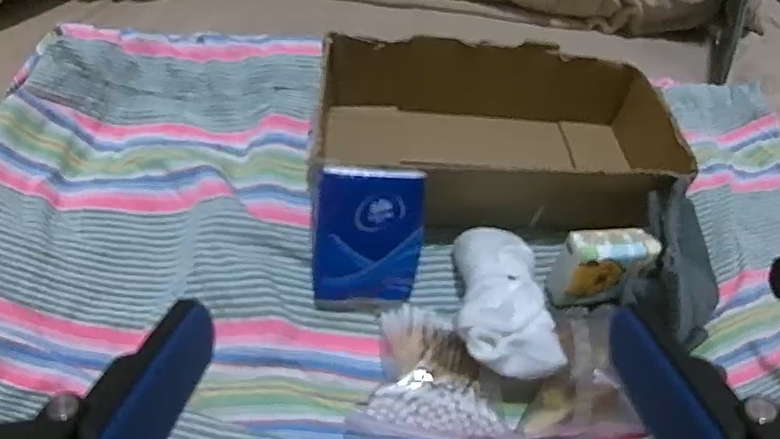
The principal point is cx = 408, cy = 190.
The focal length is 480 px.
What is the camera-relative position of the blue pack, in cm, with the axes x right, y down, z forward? (-1.9, 2.0, 24.3)
